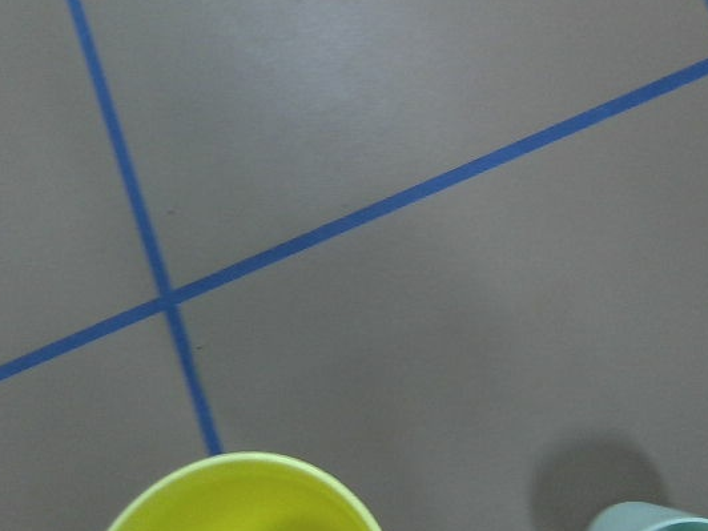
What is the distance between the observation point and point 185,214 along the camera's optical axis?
16.61 inches

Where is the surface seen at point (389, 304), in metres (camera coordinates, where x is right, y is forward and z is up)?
(0.023, 0.397, -0.025)

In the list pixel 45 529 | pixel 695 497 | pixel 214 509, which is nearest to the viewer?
pixel 214 509

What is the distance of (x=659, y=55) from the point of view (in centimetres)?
39.7

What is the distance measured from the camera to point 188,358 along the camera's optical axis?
0.408 m

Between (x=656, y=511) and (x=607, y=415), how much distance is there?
2.44 inches

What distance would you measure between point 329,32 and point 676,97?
0.756 ft

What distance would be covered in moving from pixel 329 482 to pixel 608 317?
0.815ft

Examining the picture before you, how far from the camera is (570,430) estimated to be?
0.374 meters

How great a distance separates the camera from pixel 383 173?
0.409 m

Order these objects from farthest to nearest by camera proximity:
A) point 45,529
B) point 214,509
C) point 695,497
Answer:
point 45,529 → point 695,497 → point 214,509

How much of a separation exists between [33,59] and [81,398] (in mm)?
254

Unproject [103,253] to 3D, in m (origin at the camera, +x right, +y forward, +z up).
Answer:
(-0.175, 0.425, 0.008)

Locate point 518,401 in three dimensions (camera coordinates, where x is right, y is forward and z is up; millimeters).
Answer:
(101, 379, -84)

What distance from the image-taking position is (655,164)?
0.389 meters

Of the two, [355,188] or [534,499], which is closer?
[534,499]

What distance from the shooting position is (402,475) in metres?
0.381

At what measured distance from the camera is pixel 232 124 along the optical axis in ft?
1.400

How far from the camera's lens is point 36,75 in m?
0.451

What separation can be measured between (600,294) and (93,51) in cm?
39.1

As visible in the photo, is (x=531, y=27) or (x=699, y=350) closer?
(x=699, y=350)

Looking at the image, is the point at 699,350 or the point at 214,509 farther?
the point at 699,350

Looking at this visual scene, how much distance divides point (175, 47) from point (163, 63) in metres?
0.014
